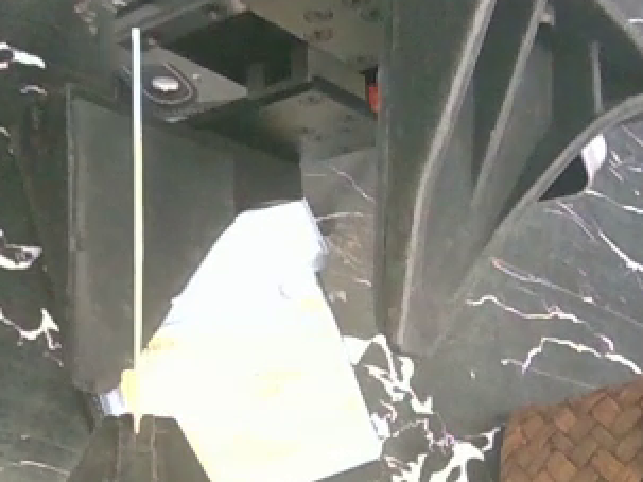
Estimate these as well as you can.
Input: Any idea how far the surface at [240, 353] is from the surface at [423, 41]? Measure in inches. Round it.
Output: 7
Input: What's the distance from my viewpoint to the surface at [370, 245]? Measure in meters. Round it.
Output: 0.38
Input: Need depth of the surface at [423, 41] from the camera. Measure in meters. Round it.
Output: 0.17
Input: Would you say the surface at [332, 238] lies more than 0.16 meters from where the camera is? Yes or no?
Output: yes
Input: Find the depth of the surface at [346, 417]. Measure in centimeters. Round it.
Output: 34
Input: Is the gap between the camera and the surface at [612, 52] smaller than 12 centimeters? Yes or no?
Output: no
